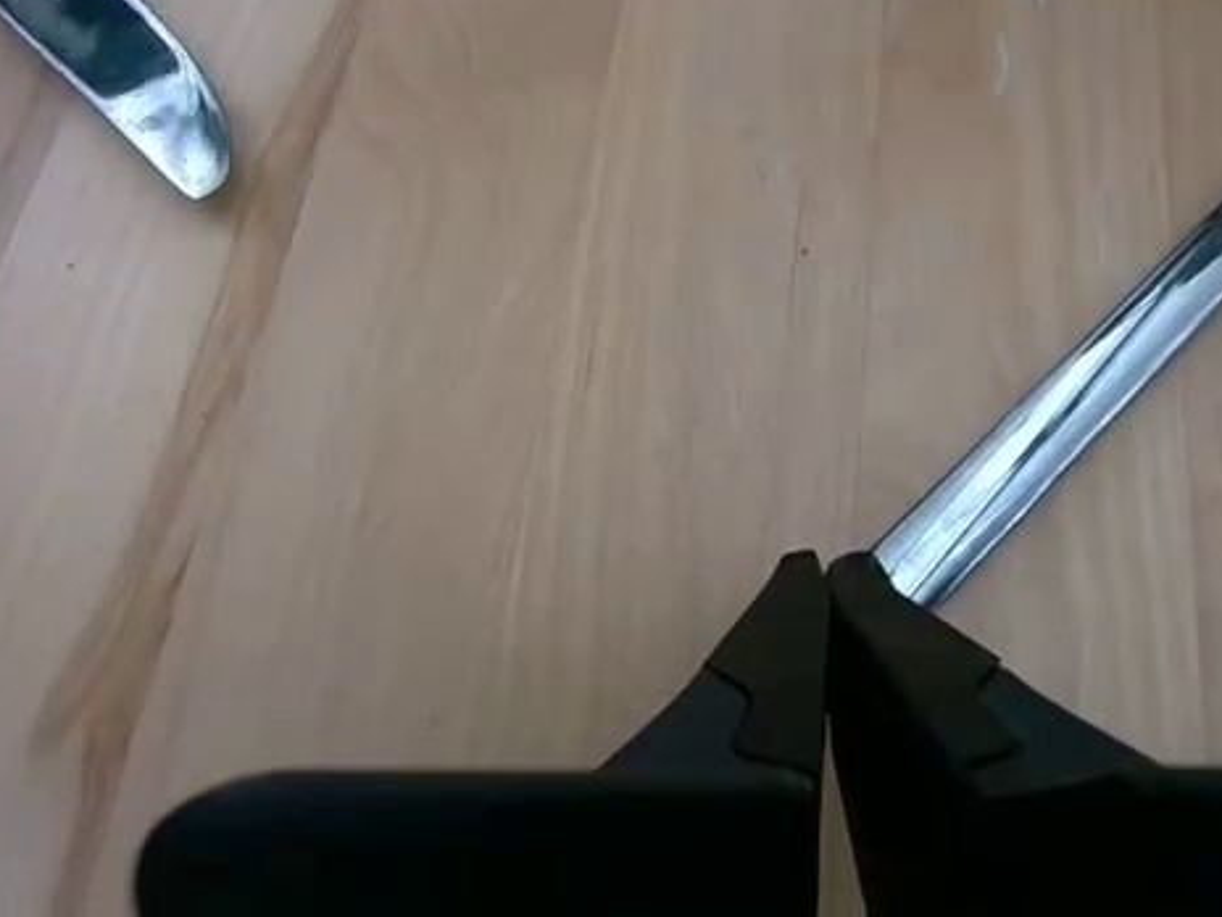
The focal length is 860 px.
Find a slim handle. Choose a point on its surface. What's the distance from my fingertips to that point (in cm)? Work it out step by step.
Where the fingertips would meet: pixel (824, 593), depth ≈ 10.9 cm
Slim handle: pixel (1007, 472), depth ≈ 11.1 cm
Ahead = object depth - fingertip depth = 11.1 - 10.9 = 0.2 cm
Right of the fingertips ≈ 2.4 cm
Down from the fingertips ≈ -1.5 cm
Distance = √(ahead² + right² + down²) = √(0.2² + 2.4² + (-1.5)²) = 2.8 cm
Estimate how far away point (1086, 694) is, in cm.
10.4
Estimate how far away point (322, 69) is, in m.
0.14
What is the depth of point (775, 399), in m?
0.12
